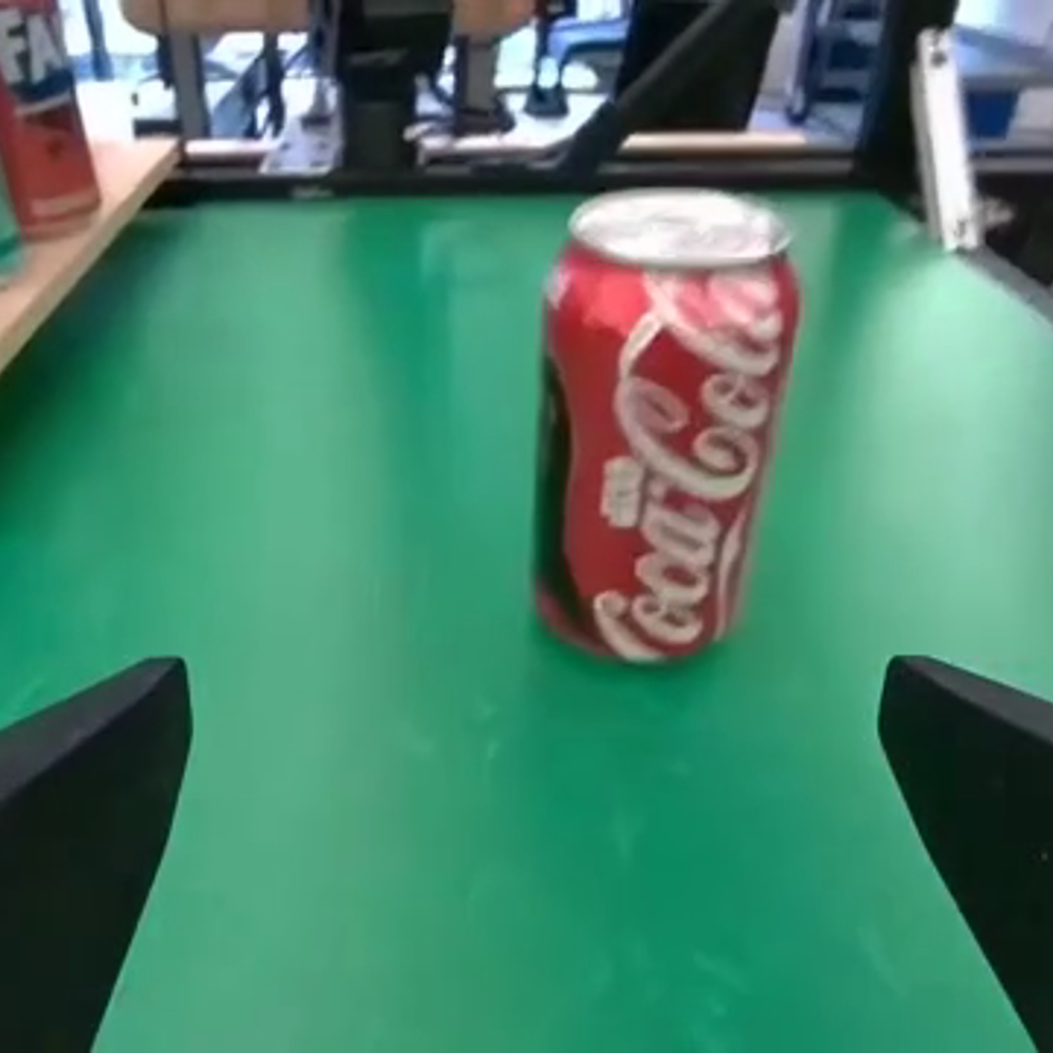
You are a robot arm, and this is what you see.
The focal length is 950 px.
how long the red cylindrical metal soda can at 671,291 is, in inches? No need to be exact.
5 in
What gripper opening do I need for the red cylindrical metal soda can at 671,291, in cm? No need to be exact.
6 cm
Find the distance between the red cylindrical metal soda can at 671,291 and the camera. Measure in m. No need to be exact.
0.22 m
